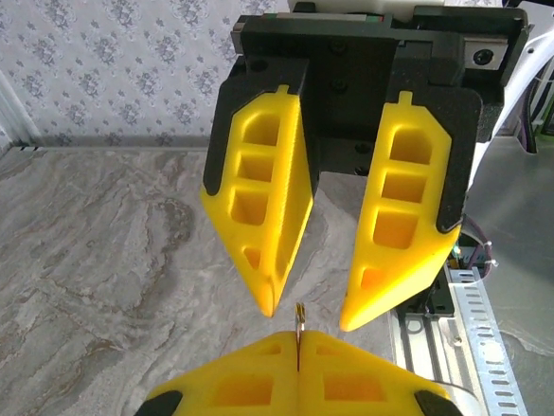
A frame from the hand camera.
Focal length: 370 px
Input: Give me the difference in range between the spot at pixel (x=85, y=76) and the spot at pixel (x=305, y=206), the first being farther.
(A) 31cm (B) 16cm (C) 59cm (D) 9cm
Output: (C)
Input: What depth does the camera see the spot at pixel (x=238, y=408) at?
(A) 3cm (B) 2cm (C) 6cm (D) 4cm
Output: (C)
Input: Which of the spot at pixel (x=136, y=321) and the spot at pixel (x=419, y=244) is at the front, depth-wise?
(A) the spot at pixel (x=136, y=321) (B) the spot at pixel (x=419, y=244)
Output: (B)
Input: How far would I have to move to get from the spot at pixel (x=136, y=321) to the spot at pixel (x=419, y=244) in a straight line?
(A) 46cm (B) 23cm
Output: (A)
Input: I'd like the distance from the camera to the spot at pixel (x=406, y=302).
(A) 11cm (B) 5cm (C) 22cm (D) 46cm
Output: (D)
Input: The spot at pixel (x=547, y=124) is how far from the spot at pixel (x=305, y=206)?
(A) 72cm (B) 118cm
Output: (A)
